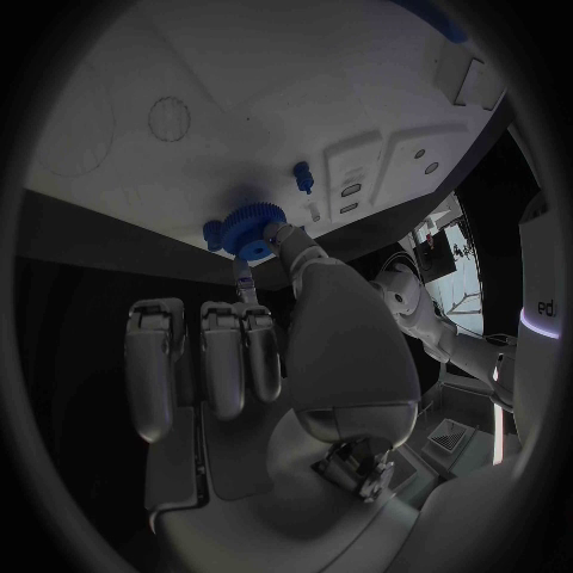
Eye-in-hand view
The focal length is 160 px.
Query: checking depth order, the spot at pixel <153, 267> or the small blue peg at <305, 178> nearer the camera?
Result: small blue peg at <305, 178>
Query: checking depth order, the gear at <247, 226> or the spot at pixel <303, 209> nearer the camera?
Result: gear at <247, 226>
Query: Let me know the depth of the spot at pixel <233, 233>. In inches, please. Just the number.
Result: 5.1
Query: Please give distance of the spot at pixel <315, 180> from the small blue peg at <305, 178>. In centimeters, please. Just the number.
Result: 3.0
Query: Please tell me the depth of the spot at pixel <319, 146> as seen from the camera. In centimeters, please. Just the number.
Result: 10.3
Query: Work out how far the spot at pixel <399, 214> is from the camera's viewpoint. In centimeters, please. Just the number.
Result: 28.1
